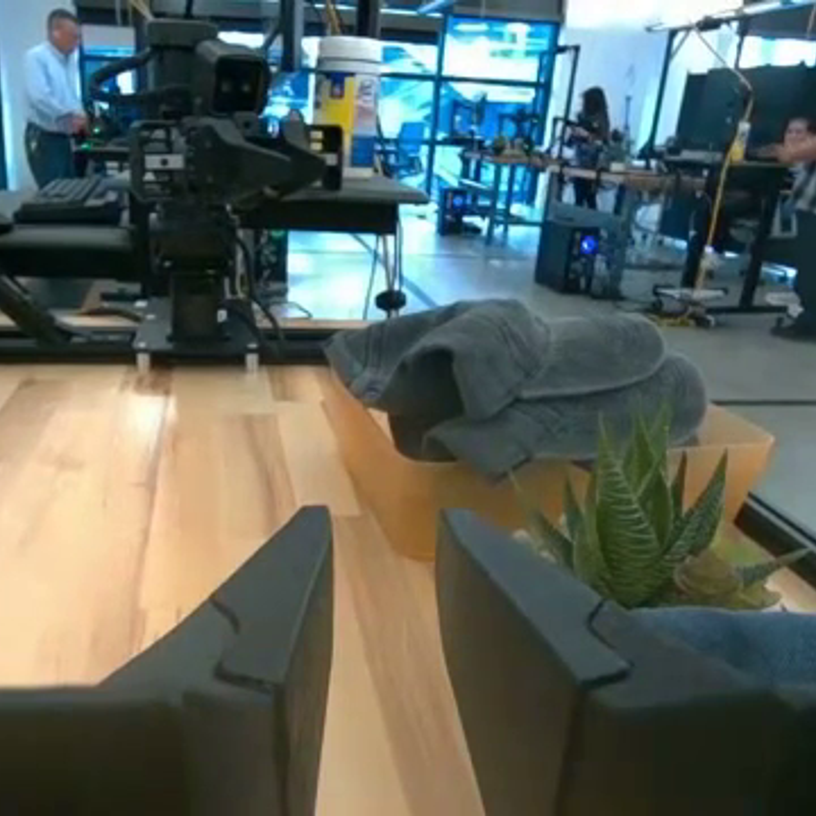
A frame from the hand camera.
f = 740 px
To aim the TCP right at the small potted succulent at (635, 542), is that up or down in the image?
down
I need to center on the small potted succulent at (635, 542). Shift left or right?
right
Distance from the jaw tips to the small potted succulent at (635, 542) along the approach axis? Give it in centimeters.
15.0
